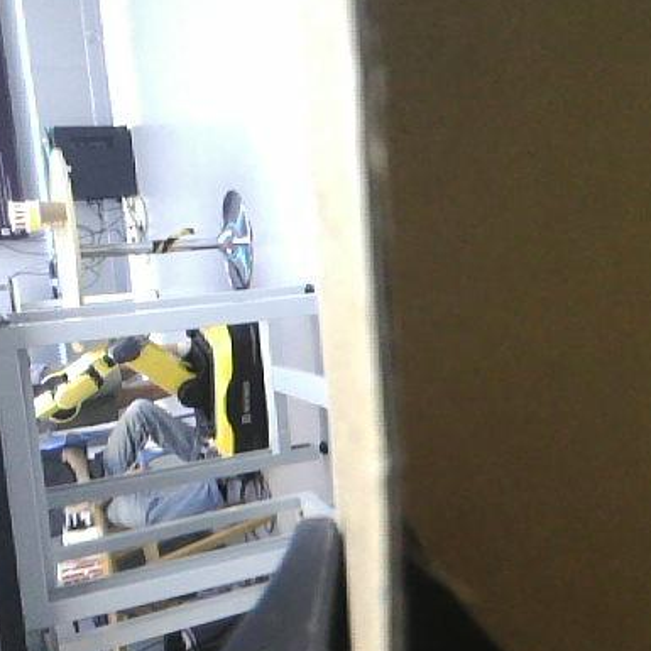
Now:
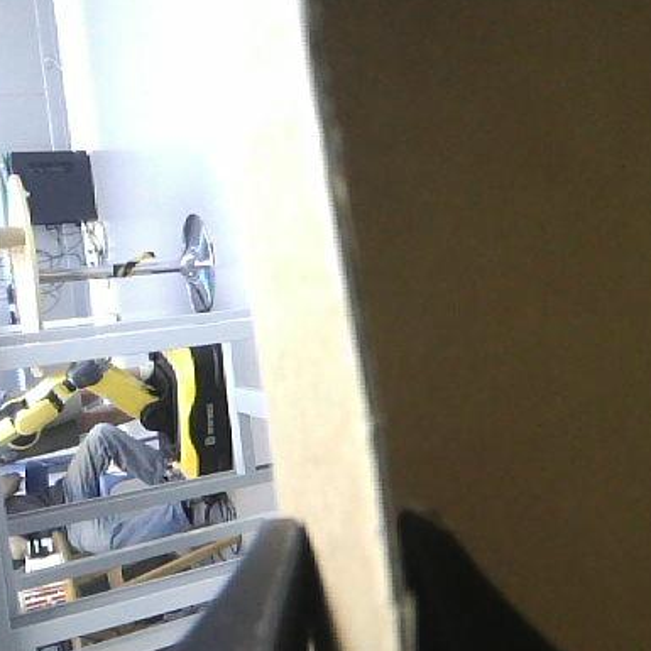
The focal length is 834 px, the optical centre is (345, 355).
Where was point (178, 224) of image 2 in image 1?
[217, 200]
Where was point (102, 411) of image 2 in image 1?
[140, 387]
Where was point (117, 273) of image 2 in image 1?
[157, 249]
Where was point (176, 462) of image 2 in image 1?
[212, 439]
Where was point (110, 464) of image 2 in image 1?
[148, 439]
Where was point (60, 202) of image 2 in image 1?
[101, 177]
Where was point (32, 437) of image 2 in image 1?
[72, 411]
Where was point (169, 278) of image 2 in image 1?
[208, 254]
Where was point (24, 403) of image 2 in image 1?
[64, 377]
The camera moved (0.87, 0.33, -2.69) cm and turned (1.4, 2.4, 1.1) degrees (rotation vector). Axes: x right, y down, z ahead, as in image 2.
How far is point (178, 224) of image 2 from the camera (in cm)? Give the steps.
Match in image 1: (217, 200)
Lens distortion: small
With the camera's turn undone = (217, 200) rotated by (-1.4, -2.4, -1.1) degrees = (179, 223)
Parallax in x = 179 - 178 = 1 px, too small to triangulate
Depth: about 383.2 cm
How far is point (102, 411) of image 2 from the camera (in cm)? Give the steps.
Match in image 1: (140, 387)
Lens distortion: small
With the camera's turn undone = (140, 387) rotated by (-1.4, -2.4, -1.1) degrees = (103, 412)
Parallax in x = 103 - 102 = 1 px, too small to triangulate
Depth: about 397.5 cm
